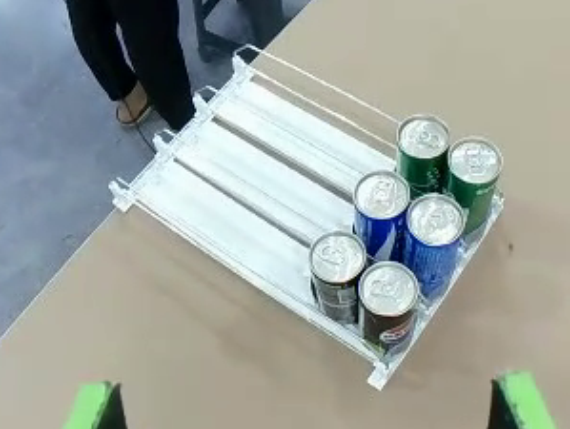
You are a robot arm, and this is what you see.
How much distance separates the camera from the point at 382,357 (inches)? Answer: The camera is 25.9 in from the point at 382,357.
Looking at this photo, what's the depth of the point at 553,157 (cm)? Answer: Looks like 77.2 cm.
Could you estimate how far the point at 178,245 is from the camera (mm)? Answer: Around 770 mm.
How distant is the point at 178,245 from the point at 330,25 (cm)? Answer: About 36.7 cm.
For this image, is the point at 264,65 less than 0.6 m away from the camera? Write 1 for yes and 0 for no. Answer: 0
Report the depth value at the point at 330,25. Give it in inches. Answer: Close to 35.5 in.
